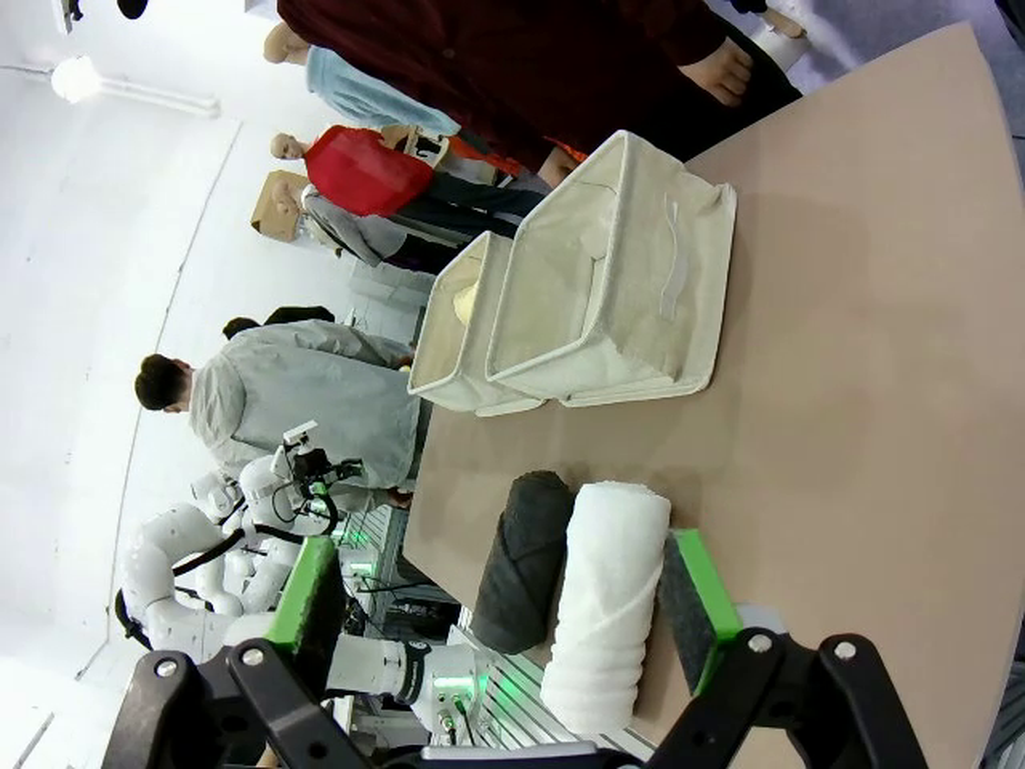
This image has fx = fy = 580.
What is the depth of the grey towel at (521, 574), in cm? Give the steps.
Physical size ≈ 21.4 cm
Opposite edges: (502, 653), (547, 471)
Size in the image = √((547 − 502)² + (653 − 471)²) = 187 px
Distance from the camera = focal length × physical size / size in the image = 580 × 21.4 / 187 = 66.4 cm
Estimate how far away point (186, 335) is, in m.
4.376
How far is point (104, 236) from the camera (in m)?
3.981
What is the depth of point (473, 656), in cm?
109.3
